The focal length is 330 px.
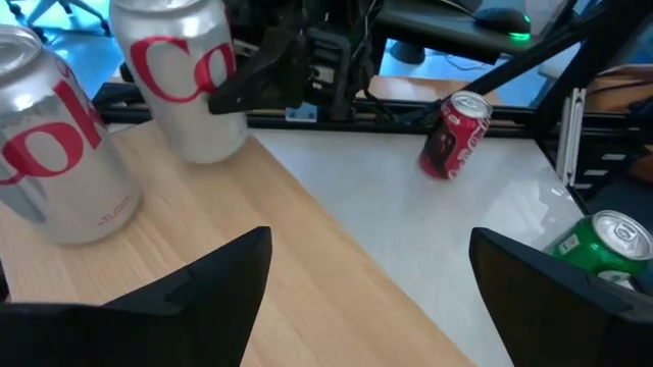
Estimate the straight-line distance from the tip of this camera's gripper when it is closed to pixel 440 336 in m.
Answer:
0.139

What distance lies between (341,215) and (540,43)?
14.72 inches

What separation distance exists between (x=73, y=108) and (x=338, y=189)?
337mm

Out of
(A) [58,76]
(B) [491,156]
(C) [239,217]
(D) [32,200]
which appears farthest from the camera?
(B) [491,156]

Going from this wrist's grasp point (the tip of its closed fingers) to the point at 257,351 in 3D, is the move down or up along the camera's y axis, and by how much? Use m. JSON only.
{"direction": "down", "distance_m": 0.077}

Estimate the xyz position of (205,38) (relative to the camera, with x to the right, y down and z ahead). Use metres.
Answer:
(-0.070, -0.084, 0.185)

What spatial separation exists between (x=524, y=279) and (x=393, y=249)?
0.347 m

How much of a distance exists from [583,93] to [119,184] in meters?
0.625

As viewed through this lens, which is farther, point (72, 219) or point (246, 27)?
point (246, 27)

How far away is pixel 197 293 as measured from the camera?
0.215 feet

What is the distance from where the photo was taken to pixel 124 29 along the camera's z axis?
6.94 inches

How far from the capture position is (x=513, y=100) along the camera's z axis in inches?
26.24

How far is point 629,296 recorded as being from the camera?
6.0cm

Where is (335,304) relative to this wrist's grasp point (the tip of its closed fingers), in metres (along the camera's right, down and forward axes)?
(-0.006, 0.057, 0.105)

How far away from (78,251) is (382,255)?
30.4cm

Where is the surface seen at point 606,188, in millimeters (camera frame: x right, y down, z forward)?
(614, 3, 724)

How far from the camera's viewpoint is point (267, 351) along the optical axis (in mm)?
193

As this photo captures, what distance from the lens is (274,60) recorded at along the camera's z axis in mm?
217

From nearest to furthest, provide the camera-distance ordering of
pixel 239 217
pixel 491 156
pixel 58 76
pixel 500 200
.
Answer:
pixel 58 76, pixel 239 217, pixel 500 200, pixel 491 156

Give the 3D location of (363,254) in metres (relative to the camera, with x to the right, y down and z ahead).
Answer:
(0.025, 0.049, 0.241)

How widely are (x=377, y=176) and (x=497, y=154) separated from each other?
225mm

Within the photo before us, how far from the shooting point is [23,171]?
0.162m

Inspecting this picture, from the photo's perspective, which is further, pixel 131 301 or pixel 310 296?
pixel 310 296

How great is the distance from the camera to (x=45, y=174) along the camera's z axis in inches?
6.65

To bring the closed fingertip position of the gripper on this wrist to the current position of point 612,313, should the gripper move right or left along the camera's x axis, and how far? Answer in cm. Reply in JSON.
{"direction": "right", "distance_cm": 3.7}

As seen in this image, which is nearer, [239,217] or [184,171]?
[239,217]

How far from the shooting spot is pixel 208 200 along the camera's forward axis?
0.255m
